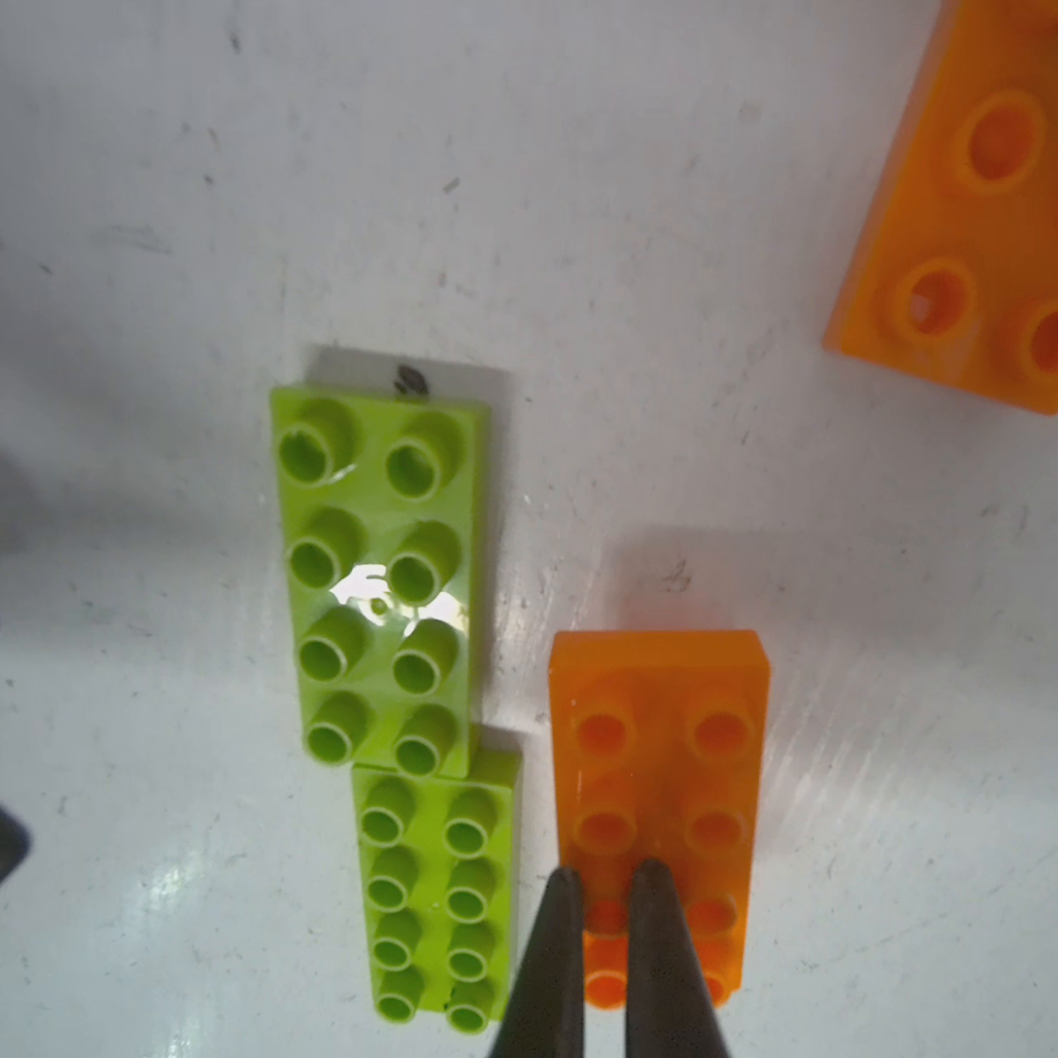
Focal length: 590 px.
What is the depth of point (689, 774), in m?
0.09
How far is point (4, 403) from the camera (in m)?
0.10
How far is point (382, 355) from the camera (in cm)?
9.1
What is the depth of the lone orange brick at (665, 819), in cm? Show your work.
Actual span ~ 2.9 cm
Opposite edges: (556, 821), (756, 819)
Span in the image = sqrt((756 - 556)**2 + (821 - 819)**2) = 200 px
Depth = focal length * actual span / span in the image = 590 * 2.9 / 200 = 8.6 cm
